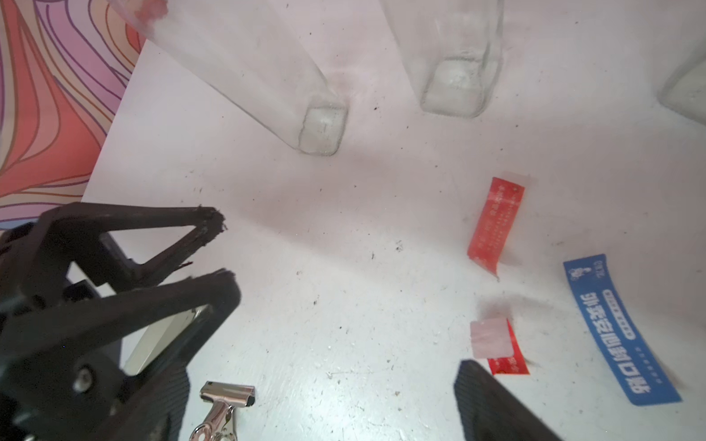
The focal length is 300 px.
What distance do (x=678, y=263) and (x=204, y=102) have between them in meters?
0.485

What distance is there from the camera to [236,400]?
0.902 feet

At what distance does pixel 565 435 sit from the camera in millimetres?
194

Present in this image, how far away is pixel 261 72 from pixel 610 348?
272 millimetres

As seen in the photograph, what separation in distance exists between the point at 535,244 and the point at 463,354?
8.6cm

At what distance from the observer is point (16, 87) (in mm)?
415

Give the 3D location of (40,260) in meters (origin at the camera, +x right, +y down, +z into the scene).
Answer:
(-0.138, 0.017, 0.120)

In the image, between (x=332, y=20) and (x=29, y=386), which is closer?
(x=29, y=386)

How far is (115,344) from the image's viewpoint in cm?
13.1

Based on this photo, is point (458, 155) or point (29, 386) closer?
point (29, 386)

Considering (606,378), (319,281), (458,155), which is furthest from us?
(319,281)

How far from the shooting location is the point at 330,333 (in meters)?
0.262

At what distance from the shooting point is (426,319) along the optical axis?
0.236 metres

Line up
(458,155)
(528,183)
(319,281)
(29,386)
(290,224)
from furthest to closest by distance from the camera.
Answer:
1. (290,224)
2. (319,281)
3. (458,155)
4. (528,183)
5. (29,386)

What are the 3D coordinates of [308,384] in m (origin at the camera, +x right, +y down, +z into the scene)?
(-0.040, 0.131, 0.261)

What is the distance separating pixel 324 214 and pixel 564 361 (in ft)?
0.654

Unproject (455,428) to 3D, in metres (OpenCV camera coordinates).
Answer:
(0.067, 0.130, 0.215)

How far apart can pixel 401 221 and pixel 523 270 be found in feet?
0.299

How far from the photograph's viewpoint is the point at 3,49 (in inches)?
15.45

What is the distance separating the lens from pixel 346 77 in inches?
12.35

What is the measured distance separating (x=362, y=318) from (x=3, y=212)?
0.617 meters

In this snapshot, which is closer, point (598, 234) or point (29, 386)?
point (29, 386)

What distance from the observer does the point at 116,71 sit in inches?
20.62
